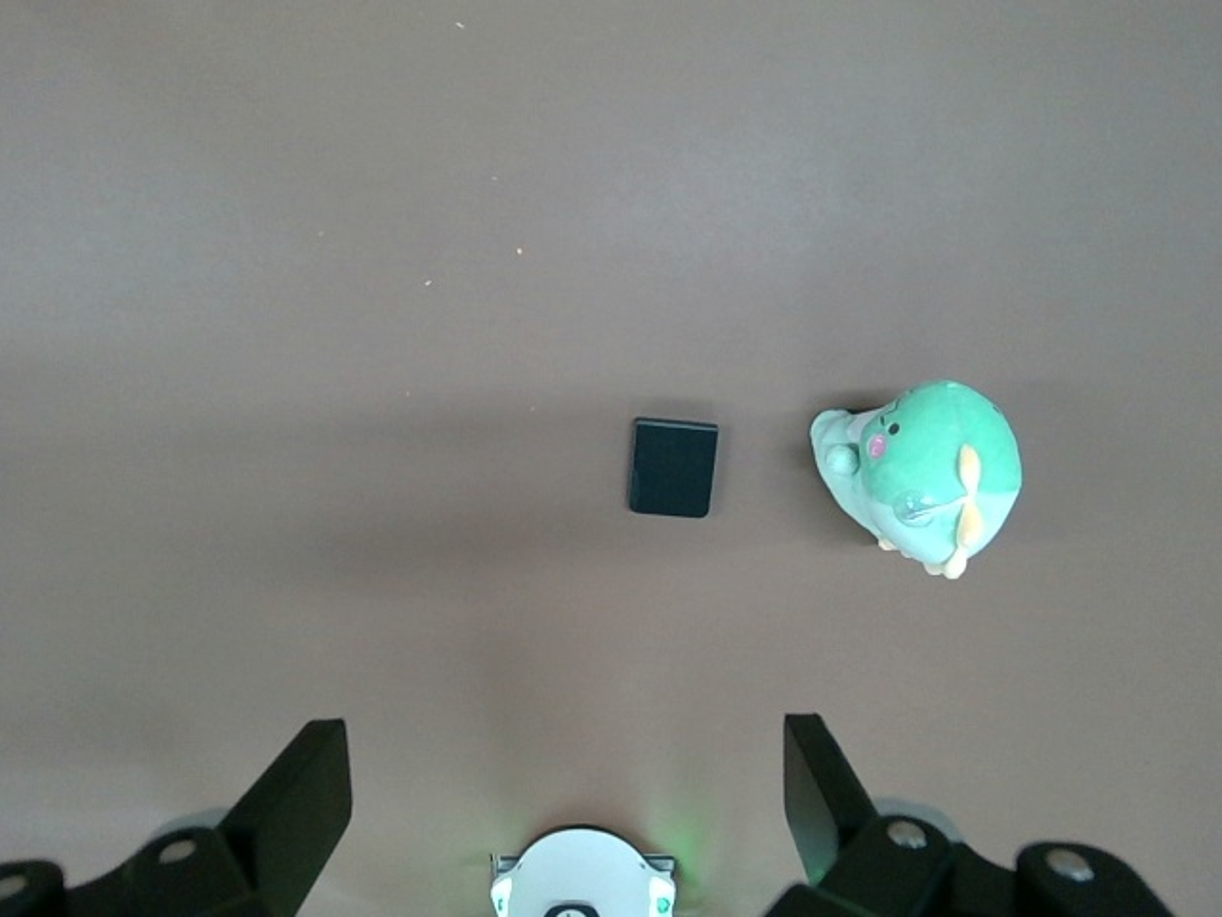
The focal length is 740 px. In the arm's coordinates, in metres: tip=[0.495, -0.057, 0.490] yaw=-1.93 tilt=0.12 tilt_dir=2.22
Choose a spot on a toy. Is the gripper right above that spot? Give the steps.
Toy: pixel (927, 469)
Where the gripper would land: (632, 409)
Offset right in the image ≈ 0.193 m
Offset up in the image ≈ -0.014 m
Image right, in the arm's axes = (cos(yaw), sin(yaw)) = (cos(-1.93), sin(-1.93)) = (-0.352, -0.936)
Image up, in the arm's axes = (-sin(yaw), cos(yaw)) = (0.936, -0.352)
Move = offset right × image right + offset up × image up = 0.193 × (-0.352, -0.936) + (-0.014) × (0.936, -0.352) = (-0.081, -0.176) m
Target = tip + move = (0.495, -0.057) + (-0.081, -0.176) = (0.414, -0.233) m
Distance to move = √((-0.081)² + (-0.176)²) = 0.194 m
Lined up (within 0.02 m)? 0.194 ≥ 0.02, so no
